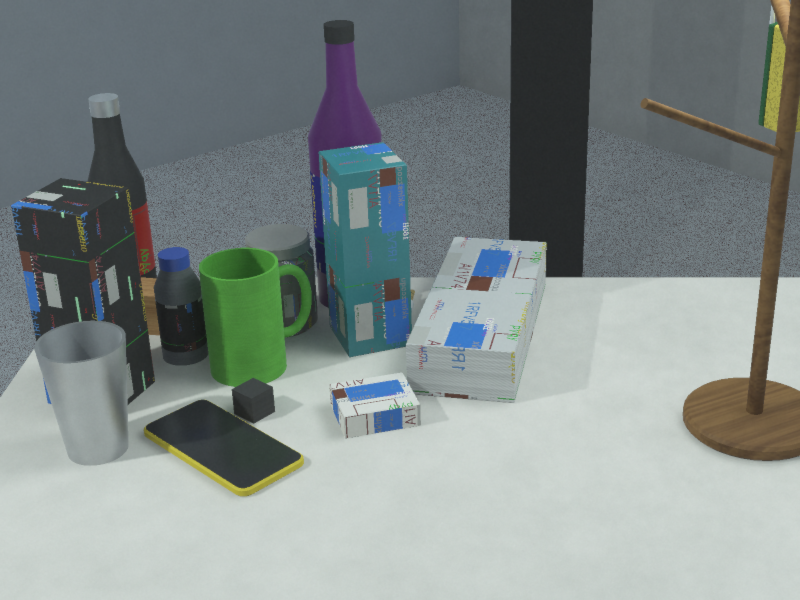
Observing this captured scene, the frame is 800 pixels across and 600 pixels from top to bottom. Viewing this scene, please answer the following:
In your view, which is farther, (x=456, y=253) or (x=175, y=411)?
(x=456, y=253)

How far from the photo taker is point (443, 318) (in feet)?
3.867

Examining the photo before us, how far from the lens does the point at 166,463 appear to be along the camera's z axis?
42.09 inches

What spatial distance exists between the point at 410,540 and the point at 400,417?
0.162 metres

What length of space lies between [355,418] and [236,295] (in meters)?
0.164

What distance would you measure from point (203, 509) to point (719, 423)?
449mm

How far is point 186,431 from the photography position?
1099mm

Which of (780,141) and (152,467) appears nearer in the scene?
(780,141)

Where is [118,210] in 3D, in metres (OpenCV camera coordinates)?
(-0.251, -0.080, 1.097)

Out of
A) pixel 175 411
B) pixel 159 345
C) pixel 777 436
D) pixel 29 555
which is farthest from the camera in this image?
pixel 159 345

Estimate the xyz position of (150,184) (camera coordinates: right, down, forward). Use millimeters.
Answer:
(-841, -389, 4147)

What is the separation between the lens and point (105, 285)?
3.596 ft

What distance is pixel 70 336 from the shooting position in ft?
3.531

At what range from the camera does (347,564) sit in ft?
3.077

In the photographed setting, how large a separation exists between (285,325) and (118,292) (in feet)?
0.659

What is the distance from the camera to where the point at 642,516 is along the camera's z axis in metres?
0.980

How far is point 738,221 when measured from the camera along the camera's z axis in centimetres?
370.9
